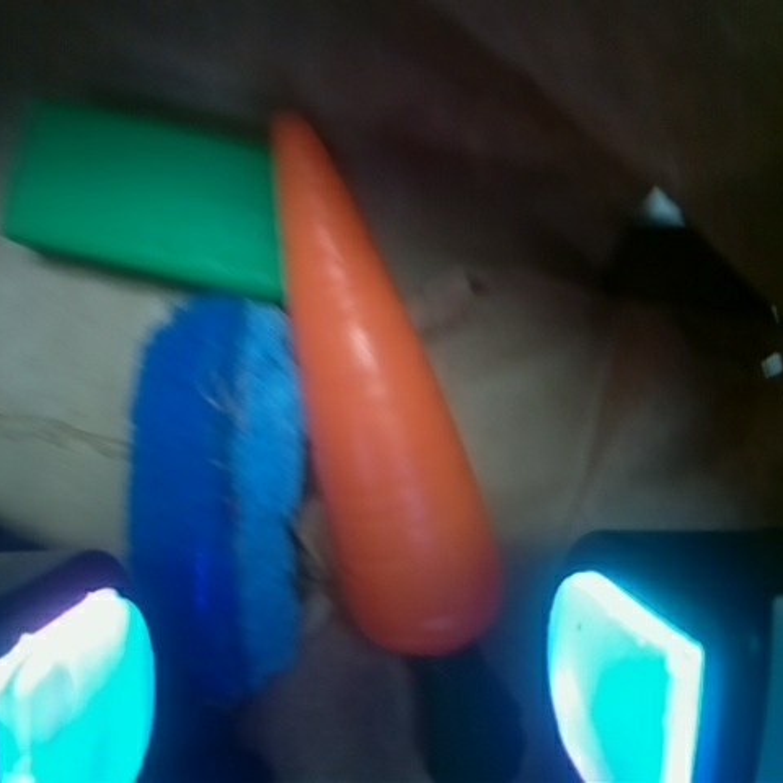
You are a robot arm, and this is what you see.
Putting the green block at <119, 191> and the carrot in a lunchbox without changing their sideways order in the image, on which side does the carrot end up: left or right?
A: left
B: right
B
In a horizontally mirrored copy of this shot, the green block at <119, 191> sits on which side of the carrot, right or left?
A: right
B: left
A
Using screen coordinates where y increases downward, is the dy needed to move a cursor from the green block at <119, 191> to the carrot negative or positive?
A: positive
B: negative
A
